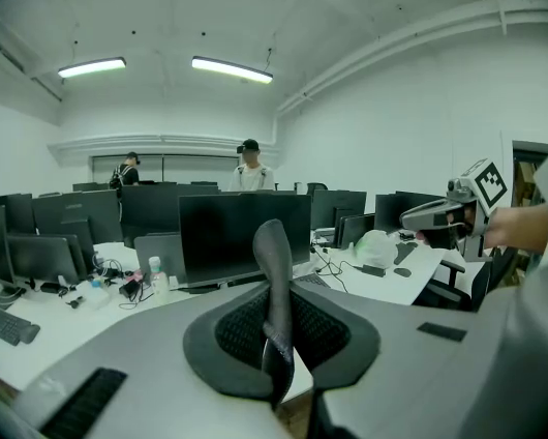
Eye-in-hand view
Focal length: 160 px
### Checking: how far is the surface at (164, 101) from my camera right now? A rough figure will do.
It's roughly 88 in from the lens.

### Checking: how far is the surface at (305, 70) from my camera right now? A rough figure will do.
It's roughly 83 in from the lens.

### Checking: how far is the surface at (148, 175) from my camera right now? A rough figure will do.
It's roughly 113 in from the lens.

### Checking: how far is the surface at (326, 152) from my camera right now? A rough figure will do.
It's roughly 97 in from the lens.

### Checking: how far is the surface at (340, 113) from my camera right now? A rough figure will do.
It's roughly 81 in from the lens.

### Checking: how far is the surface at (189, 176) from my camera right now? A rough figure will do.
It's roughly 129 in from the lens.

